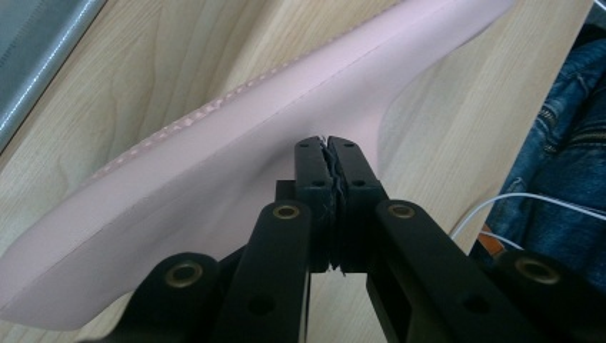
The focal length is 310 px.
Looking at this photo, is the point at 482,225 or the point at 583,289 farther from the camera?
the point at 482,225

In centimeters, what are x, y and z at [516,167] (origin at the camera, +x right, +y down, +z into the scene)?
(16.0, -0.3, 23.0)

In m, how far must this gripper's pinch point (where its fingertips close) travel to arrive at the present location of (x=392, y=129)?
0.120

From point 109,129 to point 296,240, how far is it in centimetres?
16.7

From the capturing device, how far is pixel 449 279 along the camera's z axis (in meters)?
0.056

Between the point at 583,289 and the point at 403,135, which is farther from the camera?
the point at 403,135

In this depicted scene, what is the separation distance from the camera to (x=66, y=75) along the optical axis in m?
0.181

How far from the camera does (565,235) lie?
0.209 m

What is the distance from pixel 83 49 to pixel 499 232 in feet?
1.001

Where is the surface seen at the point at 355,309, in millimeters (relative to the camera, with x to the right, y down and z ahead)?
(34, 91, 204)

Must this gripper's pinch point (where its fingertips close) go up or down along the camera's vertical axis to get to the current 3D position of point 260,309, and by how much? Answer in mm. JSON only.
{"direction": "down", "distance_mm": 28}

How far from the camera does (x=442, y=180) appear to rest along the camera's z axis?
21.6 cm

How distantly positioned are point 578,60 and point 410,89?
0.187 meters

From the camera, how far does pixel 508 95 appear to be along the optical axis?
0.743 ft

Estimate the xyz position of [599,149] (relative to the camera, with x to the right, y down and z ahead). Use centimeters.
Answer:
(19.7, -1.5, 20.5)

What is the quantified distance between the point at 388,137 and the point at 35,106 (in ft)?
0.707

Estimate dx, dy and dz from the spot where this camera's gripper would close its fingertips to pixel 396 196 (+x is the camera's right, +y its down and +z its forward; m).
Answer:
(0.059, 0.021, 0.103)

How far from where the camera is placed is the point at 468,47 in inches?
8.74

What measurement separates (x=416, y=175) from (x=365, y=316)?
101 mm

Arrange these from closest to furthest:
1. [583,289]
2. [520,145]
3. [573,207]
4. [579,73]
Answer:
[583,289] → [573,207] → [520,145] → [579,73]

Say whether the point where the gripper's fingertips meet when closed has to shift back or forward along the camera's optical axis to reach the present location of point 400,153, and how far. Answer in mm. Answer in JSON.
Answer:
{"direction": "forward", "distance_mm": 104}

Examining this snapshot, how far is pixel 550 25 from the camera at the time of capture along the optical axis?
0.234 meters

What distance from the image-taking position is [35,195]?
176mm

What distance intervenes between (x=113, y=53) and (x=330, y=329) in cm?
21.9

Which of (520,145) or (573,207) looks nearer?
(573,207)

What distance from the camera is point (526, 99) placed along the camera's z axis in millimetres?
229

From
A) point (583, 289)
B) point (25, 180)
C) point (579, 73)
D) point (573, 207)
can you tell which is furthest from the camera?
point (579, 73)
